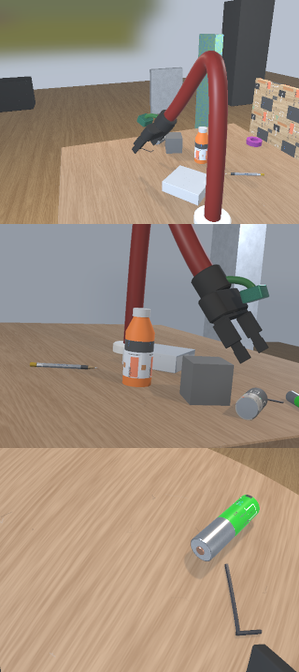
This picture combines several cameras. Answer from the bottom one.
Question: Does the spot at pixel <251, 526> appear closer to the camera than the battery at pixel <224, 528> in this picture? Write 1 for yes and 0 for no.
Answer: 0

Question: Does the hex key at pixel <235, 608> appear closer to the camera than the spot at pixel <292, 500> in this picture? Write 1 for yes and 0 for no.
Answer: 1

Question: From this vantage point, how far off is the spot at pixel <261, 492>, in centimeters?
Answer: The depth is 22.4 cm.

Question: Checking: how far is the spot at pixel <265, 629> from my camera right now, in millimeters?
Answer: I'd say 161 mm.

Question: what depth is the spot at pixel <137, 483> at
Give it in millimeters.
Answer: The spot at pixel <137, 483> sits about 211 mm away.

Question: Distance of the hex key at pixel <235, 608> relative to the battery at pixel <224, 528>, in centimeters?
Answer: ~5.2 cm

